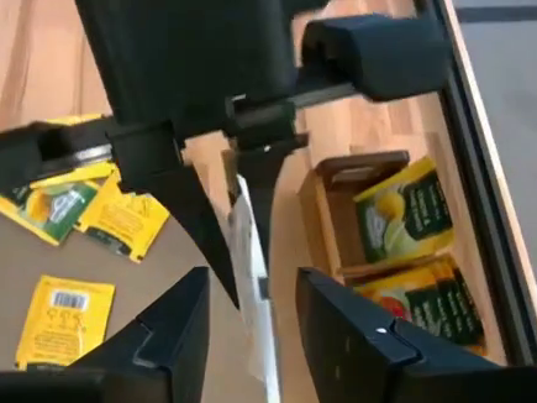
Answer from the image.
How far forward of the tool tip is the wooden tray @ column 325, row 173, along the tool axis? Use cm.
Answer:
20.5 cm in the pointing direction.
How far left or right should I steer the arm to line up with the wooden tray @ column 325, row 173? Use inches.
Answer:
From here, 2.7 in right.
